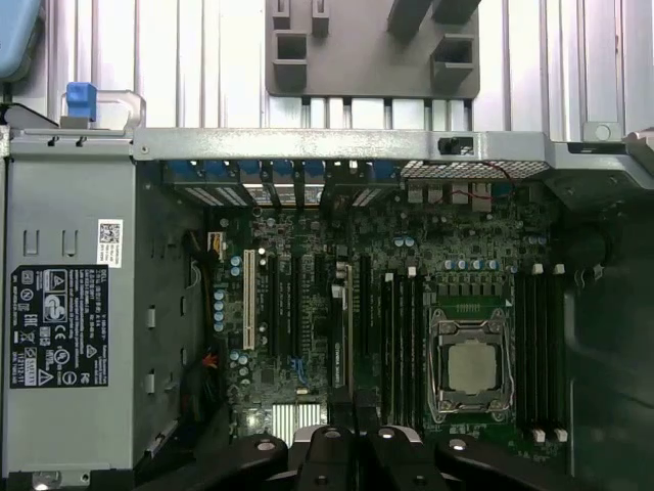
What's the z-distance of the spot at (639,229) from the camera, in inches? 11.3 in
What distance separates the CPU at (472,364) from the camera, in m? 0.360 m
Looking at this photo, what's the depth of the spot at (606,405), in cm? 32.3 cm
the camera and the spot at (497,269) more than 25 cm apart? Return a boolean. True
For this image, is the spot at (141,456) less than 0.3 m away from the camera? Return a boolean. True
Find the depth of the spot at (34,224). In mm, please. 210 mm
